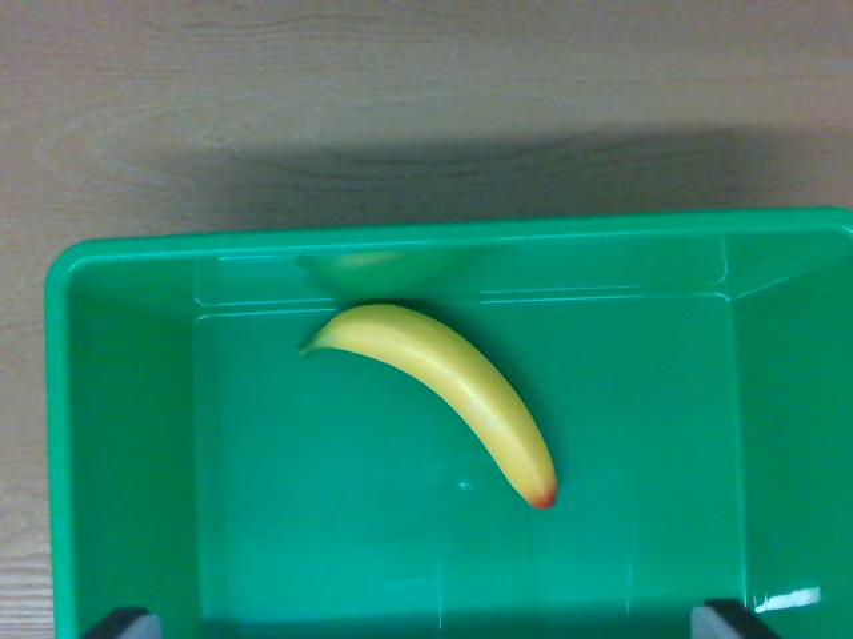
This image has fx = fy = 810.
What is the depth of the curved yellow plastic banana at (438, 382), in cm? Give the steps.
Physical size ≈ 15.5 cm
Edges: (336, 316), (550, 455)
Size in pixels = √((550 − 336)² + (455 − 316)²) = 255 px
Distance = focal length × physical size / size in pixels = 810 × 15.5 / 255 = 49.2 cm
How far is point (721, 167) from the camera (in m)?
0.523
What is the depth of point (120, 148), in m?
0.535
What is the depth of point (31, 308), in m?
0.533
